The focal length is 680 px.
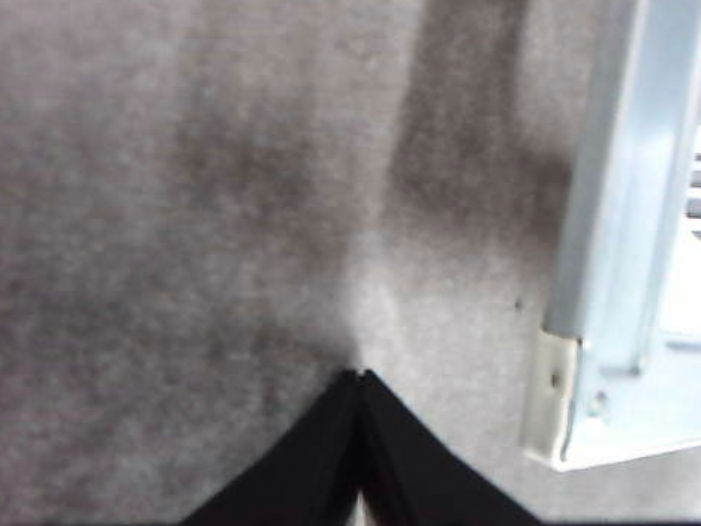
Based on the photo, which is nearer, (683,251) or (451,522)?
(451,522)

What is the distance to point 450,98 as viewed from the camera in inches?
5.58

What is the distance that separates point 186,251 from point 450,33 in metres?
0.07

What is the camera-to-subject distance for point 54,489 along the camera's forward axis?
0.10 meters

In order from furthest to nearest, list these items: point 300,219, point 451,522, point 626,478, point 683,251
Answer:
1. point 626,478
2. point 683,251
3. point 300,219
4. point 451,522

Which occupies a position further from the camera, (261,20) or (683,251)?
(683,251)

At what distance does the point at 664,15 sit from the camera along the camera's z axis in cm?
12.6

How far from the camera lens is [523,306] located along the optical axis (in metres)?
0.17

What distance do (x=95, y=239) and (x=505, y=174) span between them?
9.8 centimetres

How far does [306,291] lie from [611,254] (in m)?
0.06

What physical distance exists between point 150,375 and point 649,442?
0.10 m

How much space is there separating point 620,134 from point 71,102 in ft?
0.30

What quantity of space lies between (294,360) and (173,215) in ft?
0.12

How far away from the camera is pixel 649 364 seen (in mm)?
138

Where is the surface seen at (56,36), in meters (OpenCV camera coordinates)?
(-0.038, -0.029, 0.088)

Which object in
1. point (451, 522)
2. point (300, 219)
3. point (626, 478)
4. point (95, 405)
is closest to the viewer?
point (451, 522)

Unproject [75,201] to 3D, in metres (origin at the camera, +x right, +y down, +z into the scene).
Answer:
(-0.038, -0.008, 0.094)

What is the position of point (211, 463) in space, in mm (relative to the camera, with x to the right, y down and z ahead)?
(-23, 34, 116)

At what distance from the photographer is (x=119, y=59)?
94 millimetres

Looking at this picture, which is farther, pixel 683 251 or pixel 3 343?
pixel 683 251

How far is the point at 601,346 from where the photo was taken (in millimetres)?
126

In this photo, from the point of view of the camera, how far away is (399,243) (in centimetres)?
13.9

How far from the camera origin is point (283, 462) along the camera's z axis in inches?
3.70
